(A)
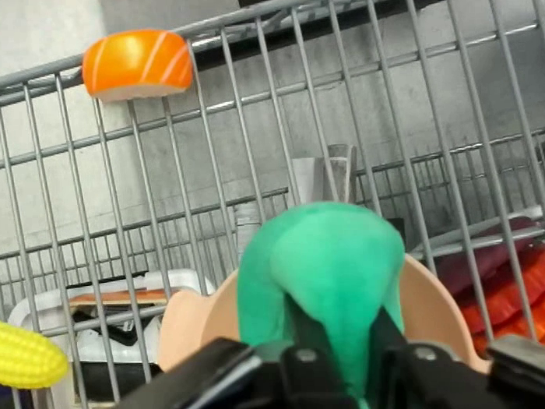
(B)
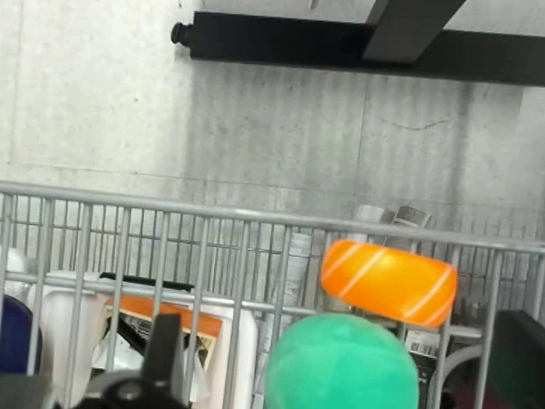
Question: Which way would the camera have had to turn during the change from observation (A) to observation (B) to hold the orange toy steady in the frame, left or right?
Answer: right

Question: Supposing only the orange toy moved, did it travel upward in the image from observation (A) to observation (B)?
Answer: no

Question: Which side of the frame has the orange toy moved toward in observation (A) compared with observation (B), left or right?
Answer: left

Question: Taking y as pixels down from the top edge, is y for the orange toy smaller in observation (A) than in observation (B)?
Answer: yes

